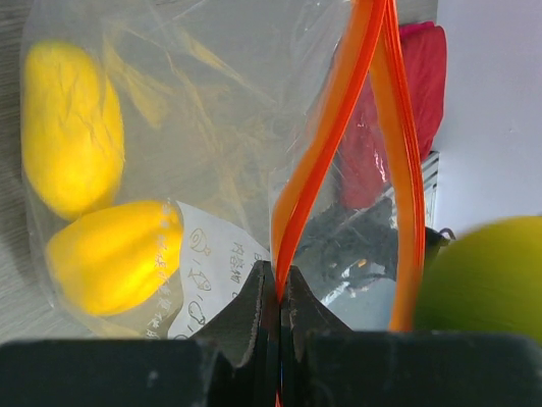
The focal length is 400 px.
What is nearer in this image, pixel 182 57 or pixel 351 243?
pixel 182 57

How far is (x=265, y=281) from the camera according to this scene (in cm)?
11.8

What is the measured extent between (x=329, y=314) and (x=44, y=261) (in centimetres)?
28.7

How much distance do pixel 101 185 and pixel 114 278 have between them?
6.3 cm

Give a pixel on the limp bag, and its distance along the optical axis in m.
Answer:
(213,95), 0.383 m

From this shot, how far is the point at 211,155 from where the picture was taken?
39.2cm

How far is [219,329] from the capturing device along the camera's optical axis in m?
0.08

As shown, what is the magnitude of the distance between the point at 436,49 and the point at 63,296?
59.5cm

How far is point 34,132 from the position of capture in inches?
9.53

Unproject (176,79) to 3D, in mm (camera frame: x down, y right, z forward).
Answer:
(-107, -81, 353)

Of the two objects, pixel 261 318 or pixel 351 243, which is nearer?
pixel 261 318

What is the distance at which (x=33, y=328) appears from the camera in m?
0.31

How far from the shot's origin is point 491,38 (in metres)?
0.68

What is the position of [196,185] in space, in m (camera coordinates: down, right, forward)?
(-0.017, -0.071, 0.386)

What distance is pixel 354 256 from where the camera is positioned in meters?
0.62

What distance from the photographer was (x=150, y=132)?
1.135 ft

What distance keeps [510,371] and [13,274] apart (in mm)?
338
